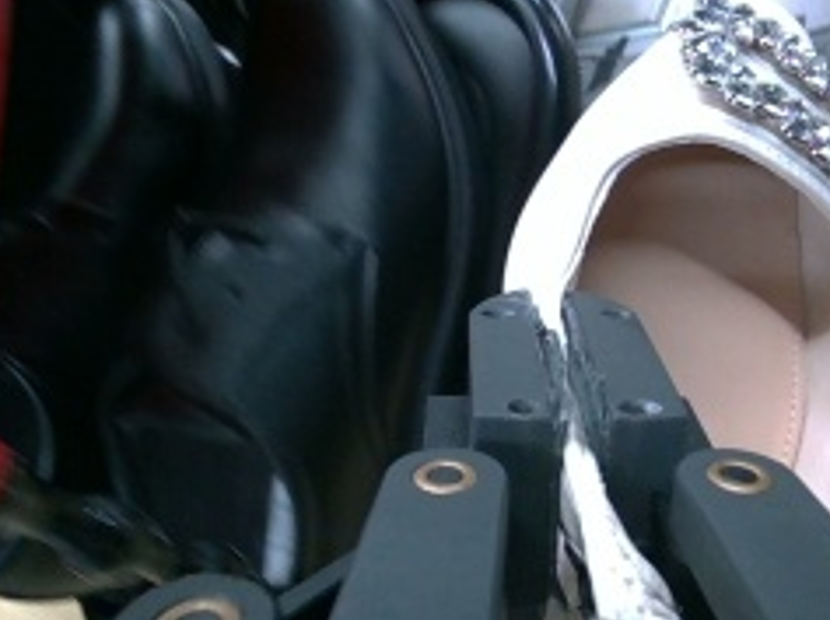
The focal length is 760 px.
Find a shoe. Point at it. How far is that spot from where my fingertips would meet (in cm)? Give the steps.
Where the fingertips would meet: at (545, 359), depth ~ 11.2 cm
Shoe: at (281, 369), depth ~ 23.0 cm
Ahead = object depth - fingertip depth = 23.0 - 11.2 = 11.8 cm
Right of the fingertips ~ -7.0 cm
Down from the fingertips ~ 1.0 cm
Straight-line distance = sqrt(ahead**2 + right**2 + down**2) = sqrt(11.8**2 + (-7.0)**2 + 1.0**2) = 13.8 cm
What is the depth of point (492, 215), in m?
0.277
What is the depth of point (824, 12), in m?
1.489
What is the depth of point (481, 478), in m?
0.073
